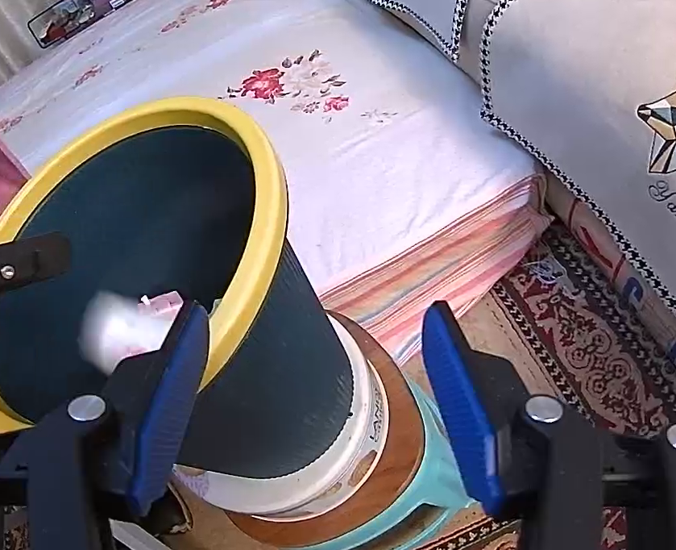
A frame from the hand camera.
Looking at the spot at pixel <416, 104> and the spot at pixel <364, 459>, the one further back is the spot at pixel <416, 104>.
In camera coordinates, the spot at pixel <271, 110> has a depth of 108.2 cm.
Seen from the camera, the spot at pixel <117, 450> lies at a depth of 7.4 cm.
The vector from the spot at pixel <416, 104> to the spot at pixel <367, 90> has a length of 13.5 cm.
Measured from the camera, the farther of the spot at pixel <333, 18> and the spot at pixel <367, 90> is the spot at pixel <333, 18>.
